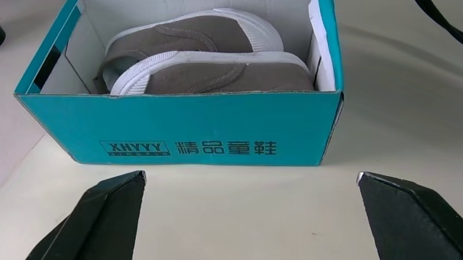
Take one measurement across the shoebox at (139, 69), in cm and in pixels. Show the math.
Real size ≈ 21.8 cm
Endpoints: (27, 69), (341, 69)
Apparent size = 341 − 27 = 314 px
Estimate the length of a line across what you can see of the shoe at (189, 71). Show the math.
Real size ≈ 14.3 cm
Endpoints: (123, 73), (308, 69)
Apparent size = √((308 − 123)² + (73 − 69)²) = 185 px
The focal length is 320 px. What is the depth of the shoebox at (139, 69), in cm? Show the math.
Depth = focal length × real size / apparent size = 320 × 21.8 / 314 = 22.2 cm
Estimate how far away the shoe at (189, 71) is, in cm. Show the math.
Depth = focal length × real size / apparent size = 320 × 14.3 / 185 = 24.7 cm
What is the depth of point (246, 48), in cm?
26.0
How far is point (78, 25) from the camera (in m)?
0.271
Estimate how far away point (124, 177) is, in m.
0.091
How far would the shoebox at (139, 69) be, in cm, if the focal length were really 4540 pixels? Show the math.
Depth = focal length × real size / apparent size = 4540 × 21.8 / 314 = 315.2 cm
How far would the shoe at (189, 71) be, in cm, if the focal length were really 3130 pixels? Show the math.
Depth = focal length × real size / apparent size = 3130 × 14.3 / 185 = 241.9 cm
